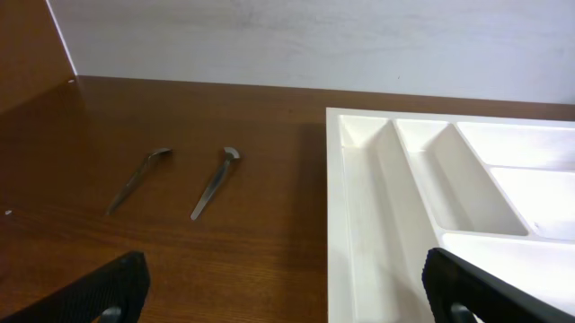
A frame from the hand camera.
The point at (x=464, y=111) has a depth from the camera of 53.5 centimeters.
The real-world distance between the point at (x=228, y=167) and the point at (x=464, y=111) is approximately 44.2 centimeters.
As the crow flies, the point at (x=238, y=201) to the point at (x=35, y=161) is 30.0 centimeters.
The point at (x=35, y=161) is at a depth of 39.8 centimeters.
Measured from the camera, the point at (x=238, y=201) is 34.2 centimeters away.
